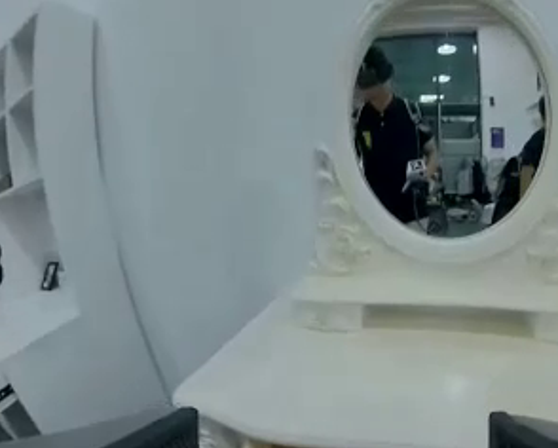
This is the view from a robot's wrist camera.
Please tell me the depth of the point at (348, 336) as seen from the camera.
60.8 cm
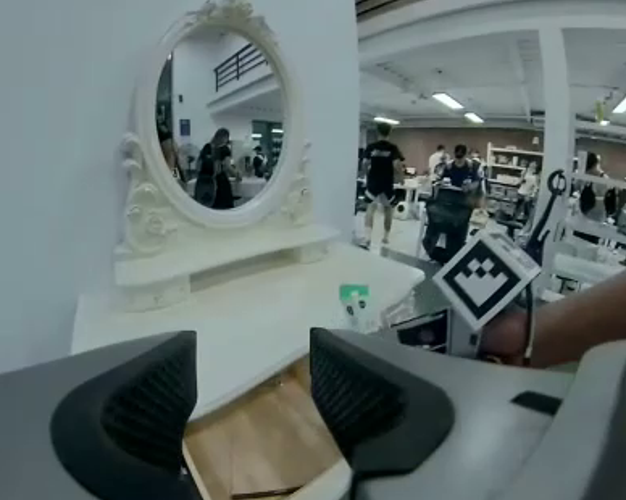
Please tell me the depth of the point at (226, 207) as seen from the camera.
75.2 cm
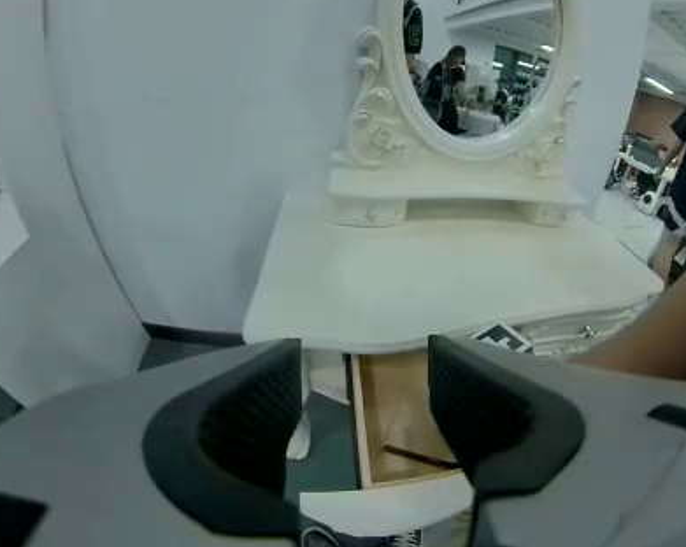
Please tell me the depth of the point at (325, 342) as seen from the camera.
40.7 cm
